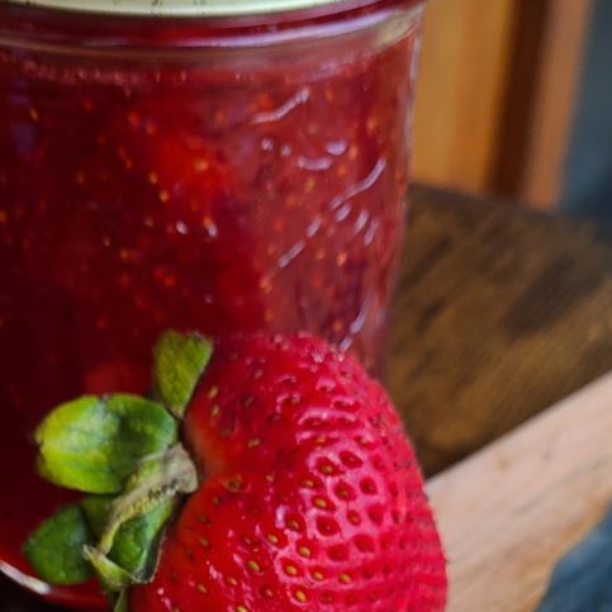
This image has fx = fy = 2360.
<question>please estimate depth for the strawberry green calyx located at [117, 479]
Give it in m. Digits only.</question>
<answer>0.261</answer>
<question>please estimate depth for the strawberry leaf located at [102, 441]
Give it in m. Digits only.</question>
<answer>0.260</answer>
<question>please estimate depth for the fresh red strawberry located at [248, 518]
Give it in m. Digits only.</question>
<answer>0.255</answer>
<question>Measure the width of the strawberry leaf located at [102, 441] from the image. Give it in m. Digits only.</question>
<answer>0.011</answer>
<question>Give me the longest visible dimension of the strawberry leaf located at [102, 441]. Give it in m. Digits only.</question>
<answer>0.016</answer>
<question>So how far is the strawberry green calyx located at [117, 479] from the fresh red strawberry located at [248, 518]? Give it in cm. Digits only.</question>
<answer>1.6</answer>
